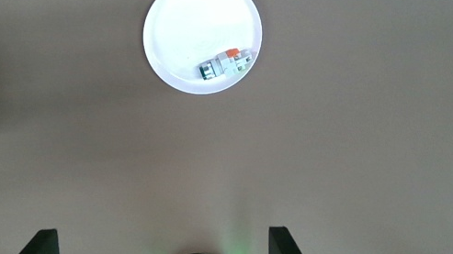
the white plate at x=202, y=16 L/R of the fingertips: right
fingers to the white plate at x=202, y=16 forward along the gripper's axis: 16.1 inches
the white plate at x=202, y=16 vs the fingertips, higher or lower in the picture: higher
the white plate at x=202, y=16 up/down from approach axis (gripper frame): 5.9 inches up
